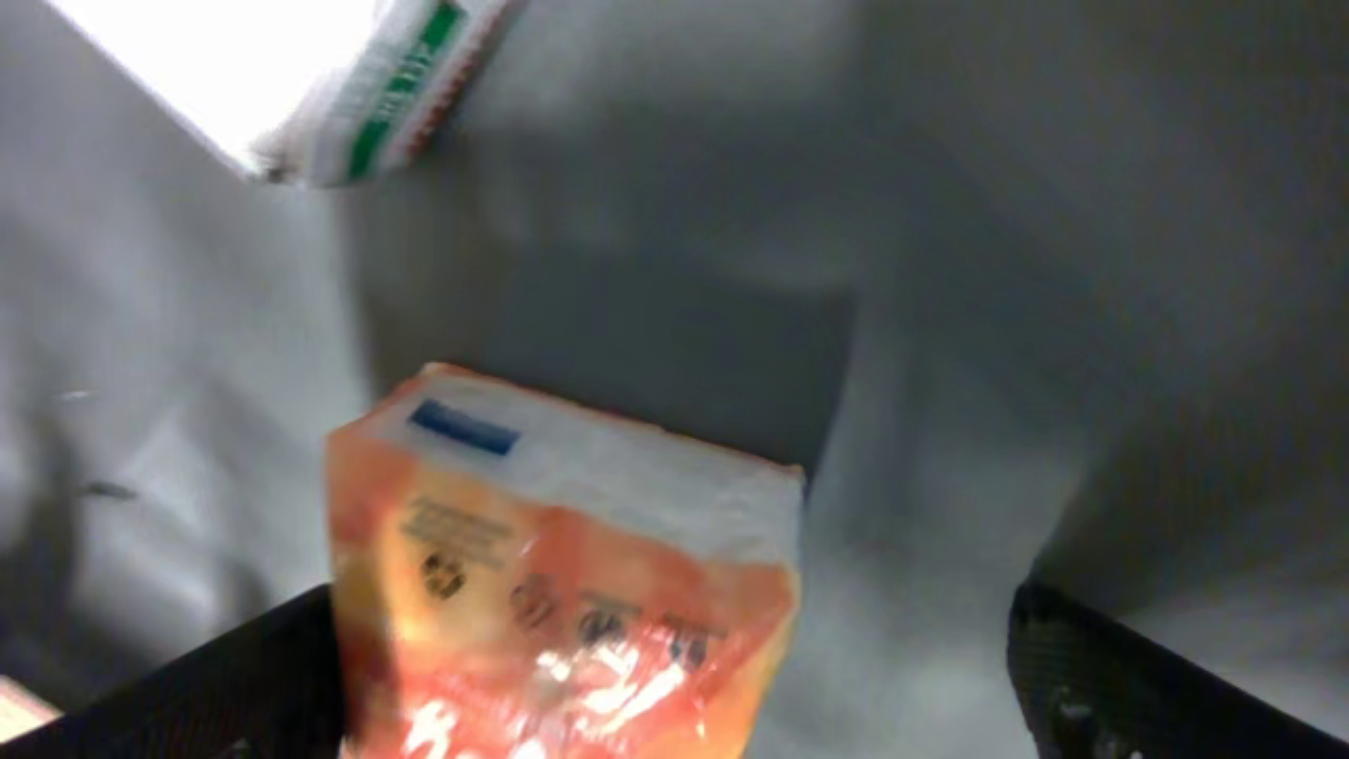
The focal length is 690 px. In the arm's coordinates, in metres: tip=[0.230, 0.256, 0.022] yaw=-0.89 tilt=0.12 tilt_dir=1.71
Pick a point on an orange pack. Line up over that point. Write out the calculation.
Orange pack: at (570, 587)
Spot straight below the gripper: (677, 593)
Gap right in the image ≈ -0.008 m
Gap up in the image ≈ 0.022 m
Image right, in the arm's axes = (cos(yaw), sin(yaw)) = (cos(-0.89), sin(-0.89)) = (0.629, -0.777)
Image up, in the arm's axes = (-sin(yaw), cos(yaw)) = (0.777, 0.629)
Move = gap right · image right + gap up · image up = -0.008 · (0.629, -0.777) + 0.022 · (0.777, 0.629) = (0.012, 0.020) m
Goal = tip + move = (0.230, 0.256) + (0.012, 0.020) = (0.242, 0.276) m
Distance to move = √(0.012² + 0.020²) = 0.023 m
Lined up before the move (within 0.02 m)? 0.023 ≥ 0.02, so no
